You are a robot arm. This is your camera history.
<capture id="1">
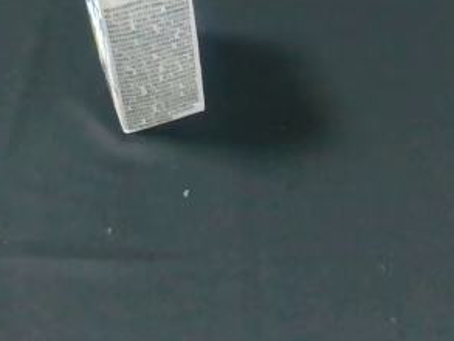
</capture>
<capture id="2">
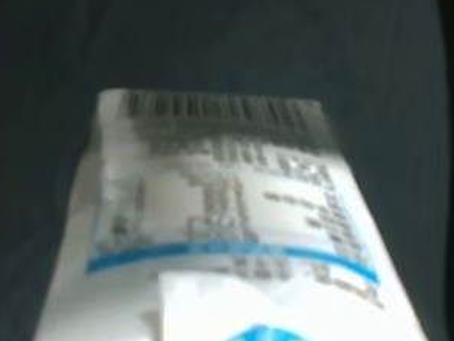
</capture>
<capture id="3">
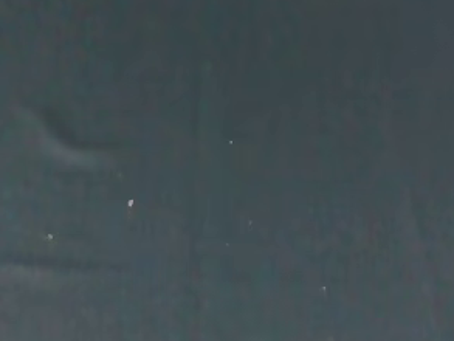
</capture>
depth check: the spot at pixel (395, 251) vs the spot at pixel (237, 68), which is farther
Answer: spot at pixel (237, 68)
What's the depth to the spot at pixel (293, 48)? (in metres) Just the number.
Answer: 0.517
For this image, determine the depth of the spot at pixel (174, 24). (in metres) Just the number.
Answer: 0.526
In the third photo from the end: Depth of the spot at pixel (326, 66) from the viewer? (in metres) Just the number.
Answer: 0.500
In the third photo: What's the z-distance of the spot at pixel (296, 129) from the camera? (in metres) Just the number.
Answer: 0.481
